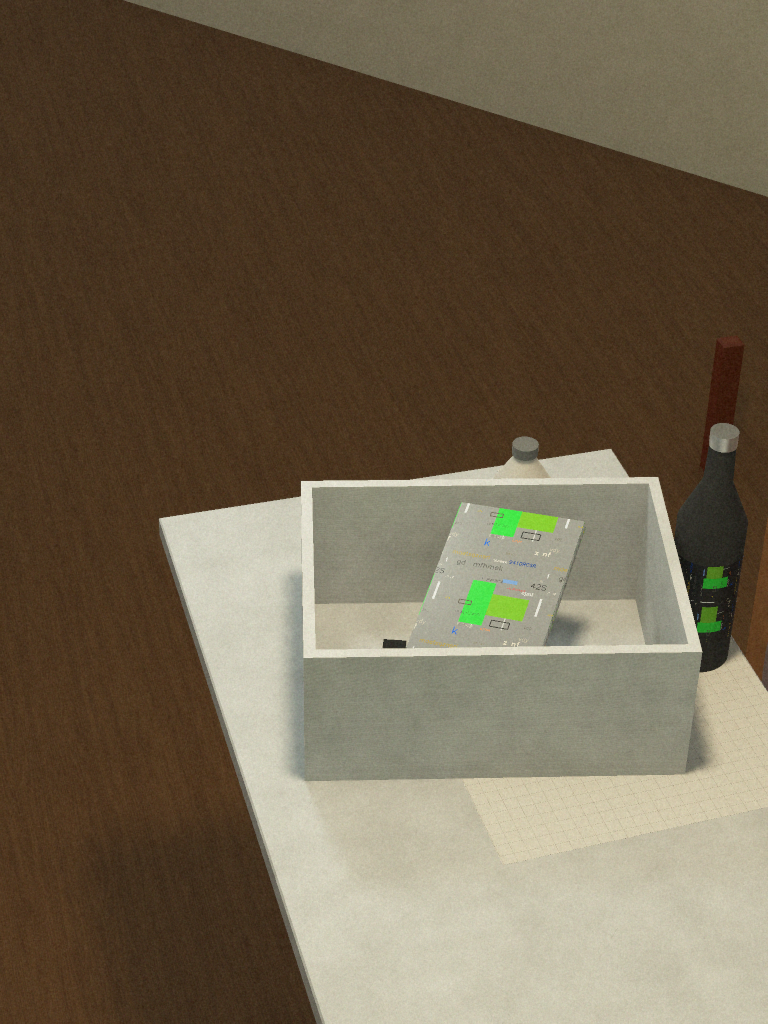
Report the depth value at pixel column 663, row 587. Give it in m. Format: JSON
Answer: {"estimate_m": 2.20}
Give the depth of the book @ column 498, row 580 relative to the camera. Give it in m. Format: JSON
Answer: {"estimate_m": 2.19}
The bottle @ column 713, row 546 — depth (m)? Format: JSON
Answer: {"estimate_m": 2.18}
